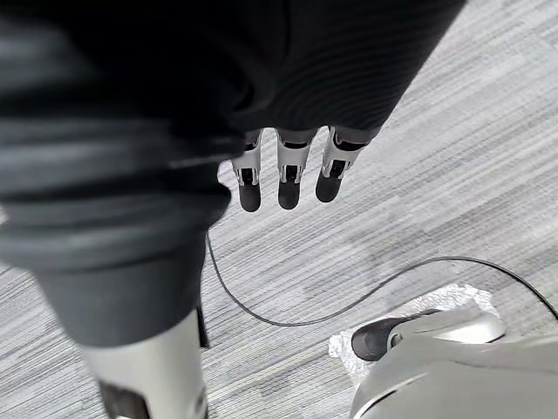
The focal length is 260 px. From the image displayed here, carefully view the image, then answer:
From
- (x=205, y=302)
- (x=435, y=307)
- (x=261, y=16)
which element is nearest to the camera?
(x=261, y=16)

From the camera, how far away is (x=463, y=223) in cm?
50.3

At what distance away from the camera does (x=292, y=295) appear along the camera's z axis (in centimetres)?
56.9

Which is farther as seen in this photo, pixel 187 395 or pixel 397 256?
pixel 397 256

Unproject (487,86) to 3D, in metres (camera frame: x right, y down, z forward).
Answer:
(0.440, -0.271, 0.530)

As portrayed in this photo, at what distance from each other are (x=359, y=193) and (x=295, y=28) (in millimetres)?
554

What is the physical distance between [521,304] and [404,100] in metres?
0.447

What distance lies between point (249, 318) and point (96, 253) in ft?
1.910

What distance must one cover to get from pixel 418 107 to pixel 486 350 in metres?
0.511

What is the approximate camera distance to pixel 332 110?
2.73 inches

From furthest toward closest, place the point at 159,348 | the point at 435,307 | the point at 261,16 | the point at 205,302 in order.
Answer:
the point at 205,302, the point at 435,307, the point at 159,348, the point at 261,16

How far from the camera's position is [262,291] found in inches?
23.30

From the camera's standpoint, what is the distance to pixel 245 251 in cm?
62.3

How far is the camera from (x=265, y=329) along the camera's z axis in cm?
57.3

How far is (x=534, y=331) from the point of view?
43.8 centimetres

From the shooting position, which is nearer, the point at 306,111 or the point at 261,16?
the point at 261,16

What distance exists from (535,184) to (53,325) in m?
1.226

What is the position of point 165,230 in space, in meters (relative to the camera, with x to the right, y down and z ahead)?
(-0.020, 0.002, 0.051)

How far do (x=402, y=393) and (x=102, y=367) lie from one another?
21.7cm

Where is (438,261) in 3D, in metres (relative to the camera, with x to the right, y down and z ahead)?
(0.320, 0.079, 0.504)

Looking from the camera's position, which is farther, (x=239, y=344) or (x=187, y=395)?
(x=239, y=344)

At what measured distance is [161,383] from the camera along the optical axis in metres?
0.067

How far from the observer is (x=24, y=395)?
753mm
